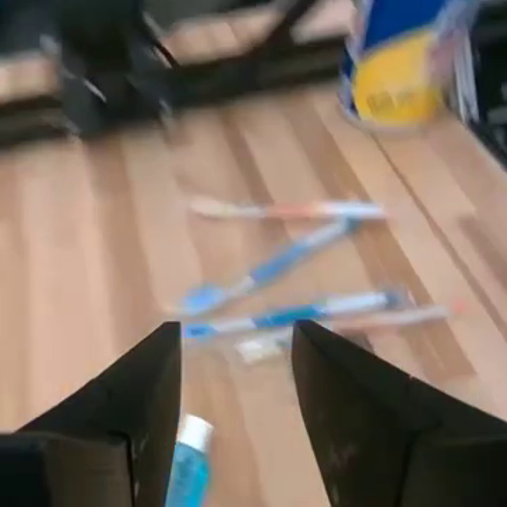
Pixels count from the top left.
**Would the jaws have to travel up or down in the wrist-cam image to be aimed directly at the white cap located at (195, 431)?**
Down

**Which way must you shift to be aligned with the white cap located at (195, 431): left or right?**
Left

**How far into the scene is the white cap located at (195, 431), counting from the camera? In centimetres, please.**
Approximately 32 centimetres

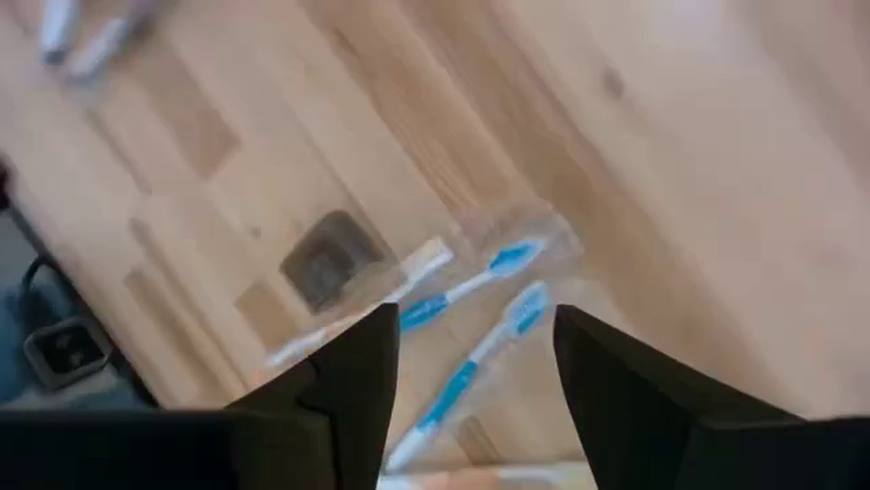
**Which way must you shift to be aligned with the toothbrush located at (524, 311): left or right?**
Right

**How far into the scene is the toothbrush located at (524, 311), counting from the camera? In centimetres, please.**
Approximately 24 centimetres

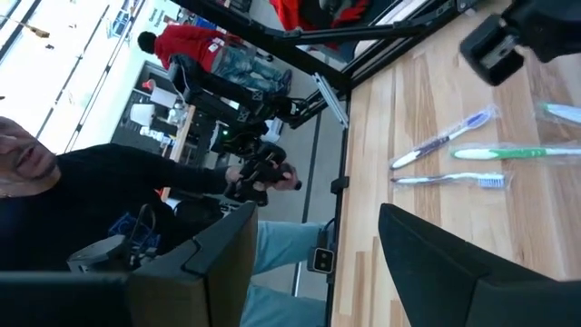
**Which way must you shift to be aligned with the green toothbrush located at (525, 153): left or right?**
Right

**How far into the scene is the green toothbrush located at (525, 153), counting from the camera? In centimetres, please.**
Approximately 35 centimetres

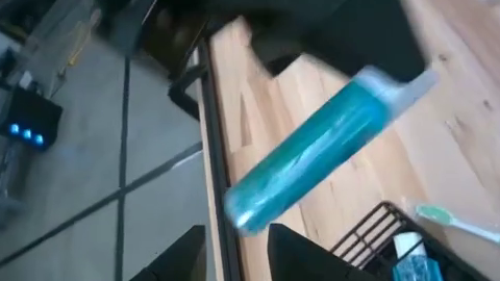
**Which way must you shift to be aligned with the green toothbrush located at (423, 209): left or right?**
Right

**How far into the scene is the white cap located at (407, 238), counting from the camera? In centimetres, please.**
Approximately 31 centimetres

